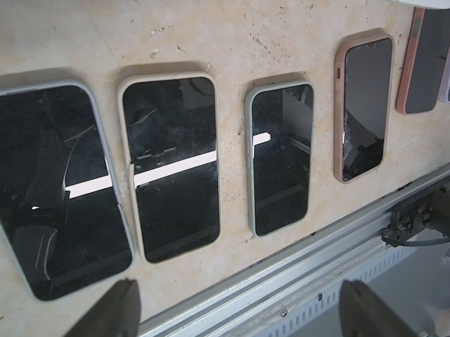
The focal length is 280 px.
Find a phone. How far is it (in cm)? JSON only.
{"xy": [32, 143], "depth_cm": 17.2}
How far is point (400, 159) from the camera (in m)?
0.38
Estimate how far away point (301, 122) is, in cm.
26.7
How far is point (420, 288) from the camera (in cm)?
51.6
